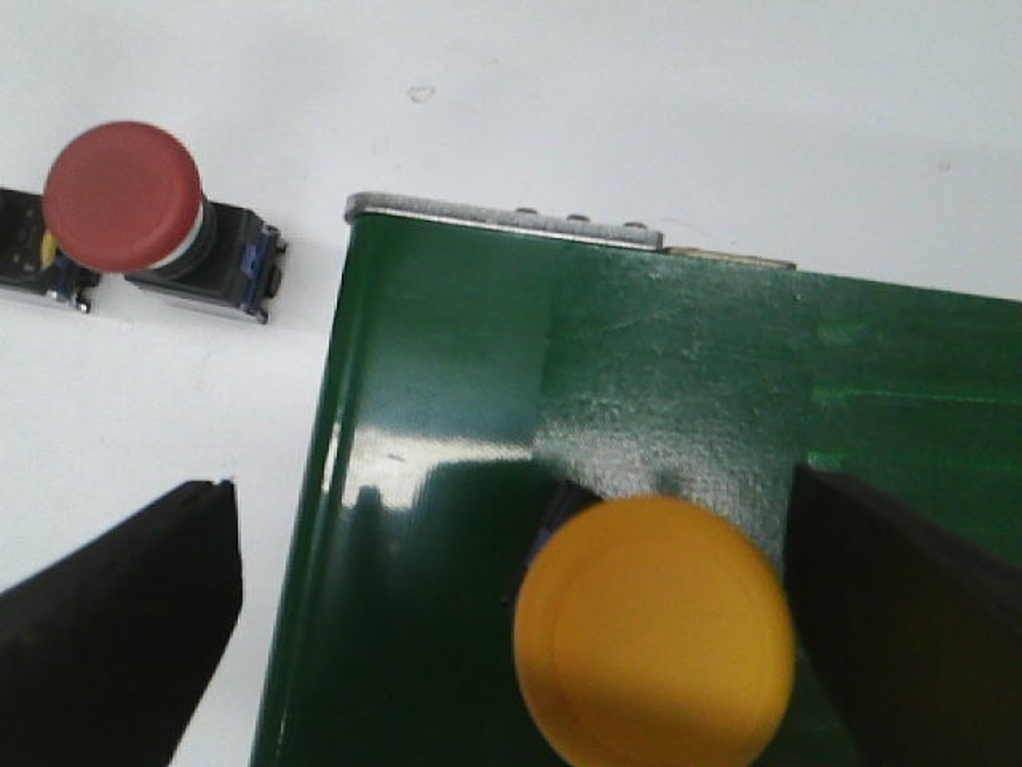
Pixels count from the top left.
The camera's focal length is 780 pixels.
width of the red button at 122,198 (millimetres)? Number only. 37
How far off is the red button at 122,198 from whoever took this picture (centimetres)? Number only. 19.2
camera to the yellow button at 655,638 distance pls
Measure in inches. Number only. 4.0
